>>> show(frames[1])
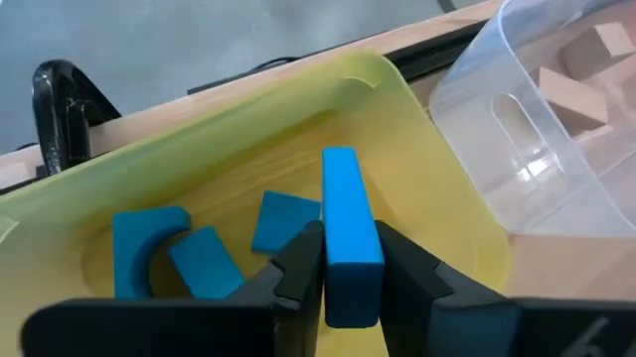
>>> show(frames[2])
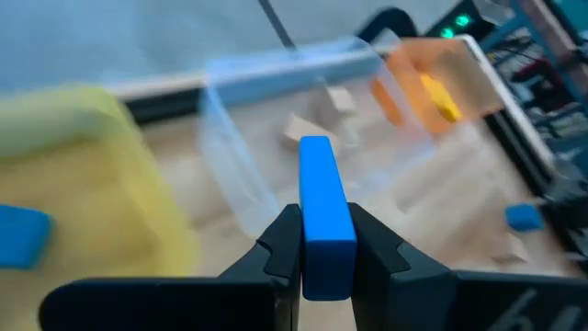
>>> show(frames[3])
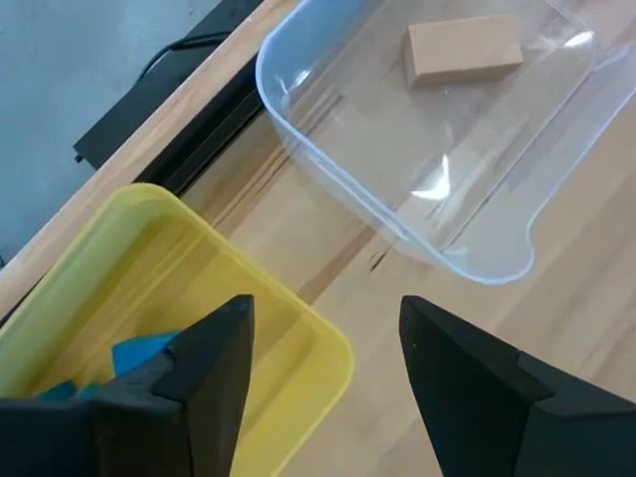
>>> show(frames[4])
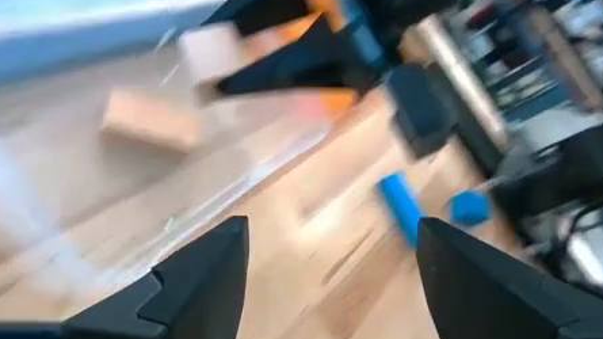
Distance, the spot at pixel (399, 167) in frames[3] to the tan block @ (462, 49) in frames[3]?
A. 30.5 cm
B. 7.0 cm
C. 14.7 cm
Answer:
B
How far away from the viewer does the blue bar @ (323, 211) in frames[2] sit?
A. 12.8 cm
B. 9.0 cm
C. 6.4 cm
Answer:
B
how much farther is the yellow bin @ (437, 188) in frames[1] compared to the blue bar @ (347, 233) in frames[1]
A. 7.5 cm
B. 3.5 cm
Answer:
A
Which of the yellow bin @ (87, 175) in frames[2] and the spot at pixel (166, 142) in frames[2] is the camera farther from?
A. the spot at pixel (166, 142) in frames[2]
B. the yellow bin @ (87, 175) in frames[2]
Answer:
A
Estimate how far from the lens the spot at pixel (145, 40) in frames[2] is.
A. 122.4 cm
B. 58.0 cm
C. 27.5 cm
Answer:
A
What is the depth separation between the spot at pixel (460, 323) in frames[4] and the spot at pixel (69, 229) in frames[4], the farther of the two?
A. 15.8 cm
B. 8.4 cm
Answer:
A
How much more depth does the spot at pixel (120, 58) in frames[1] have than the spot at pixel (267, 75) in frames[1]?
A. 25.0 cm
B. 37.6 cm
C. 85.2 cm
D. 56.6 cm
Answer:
C
